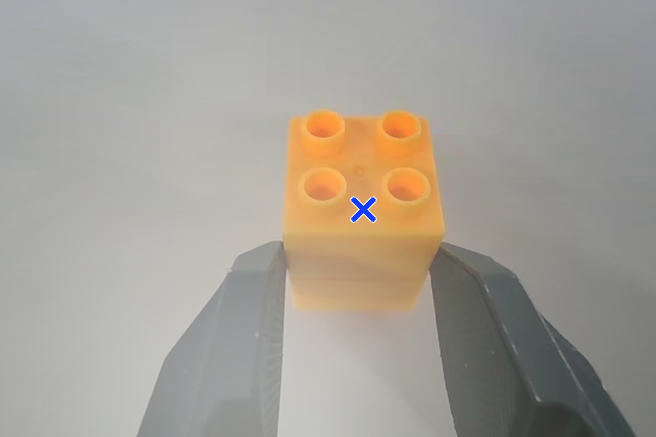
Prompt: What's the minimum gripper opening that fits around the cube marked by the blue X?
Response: Looks like 3.1 centimetres.

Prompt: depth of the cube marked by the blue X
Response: I'd estimate 9.3 centimetres.

